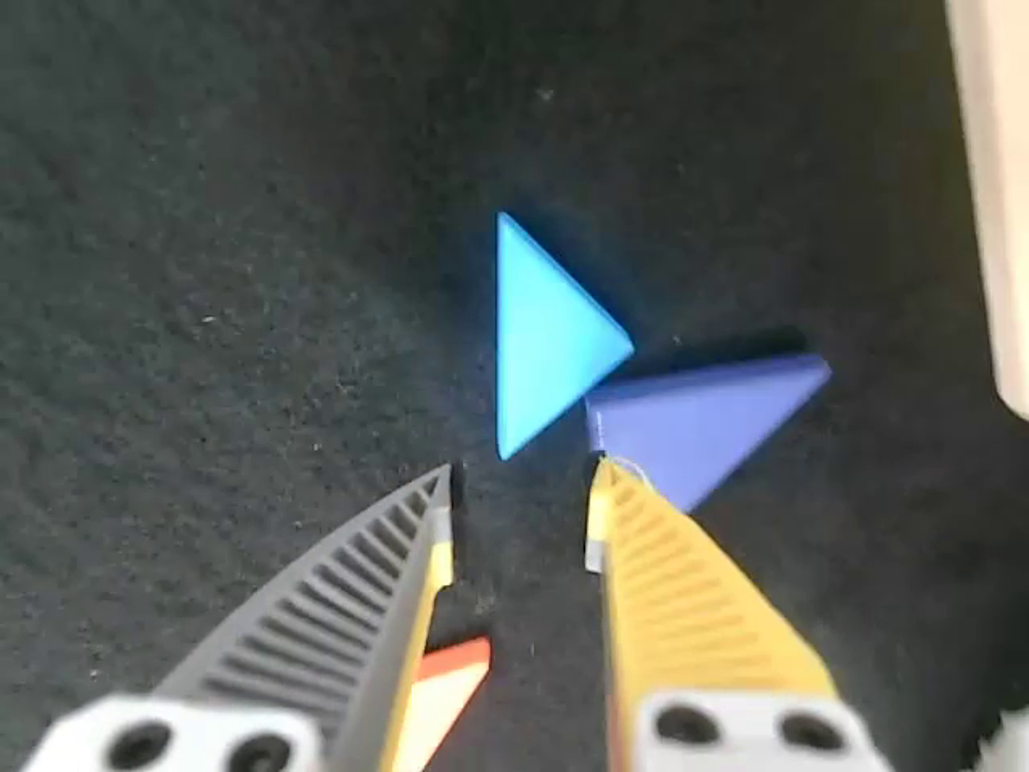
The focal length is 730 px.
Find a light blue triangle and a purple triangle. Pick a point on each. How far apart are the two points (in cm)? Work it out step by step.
Light blue triangle: at (547, 338), depth ≈ 13.4 cm
Purple triangle: at (708, 422), depth ≈ 14.4 cm
Gap in the image plane ≈ 3.6 cm
Depth gap = 14.4 − 13.4 = 1.0 cm
Distance = √(gap in the image plane² + depth gap²) = √(3.6² + 1.0²) = 3.7 cm
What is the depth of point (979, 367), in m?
0.156
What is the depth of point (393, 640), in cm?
9.3
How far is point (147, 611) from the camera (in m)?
0.174
